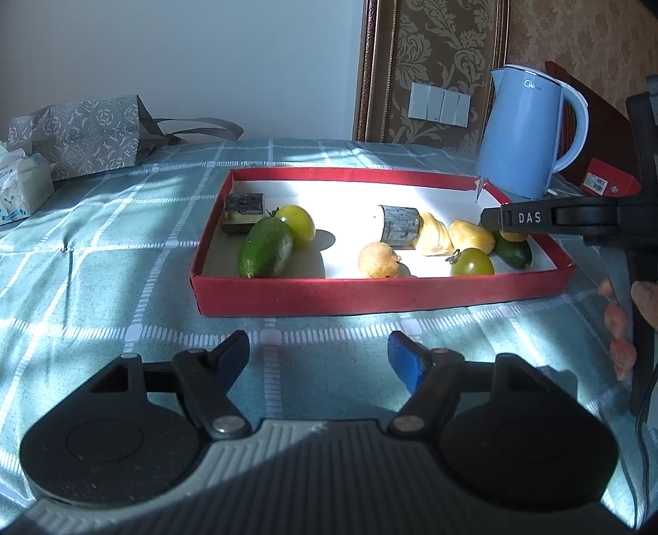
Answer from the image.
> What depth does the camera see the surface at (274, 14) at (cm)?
approximately 50.6cm
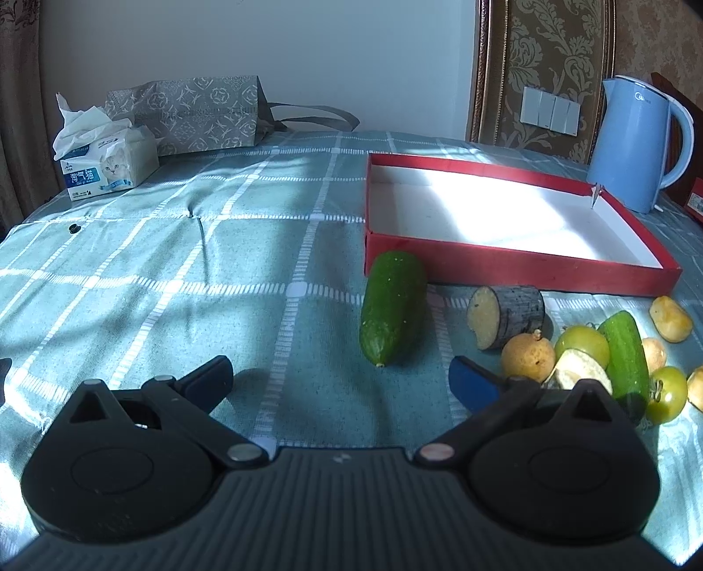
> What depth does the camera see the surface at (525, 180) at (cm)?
approximately 34.1cm
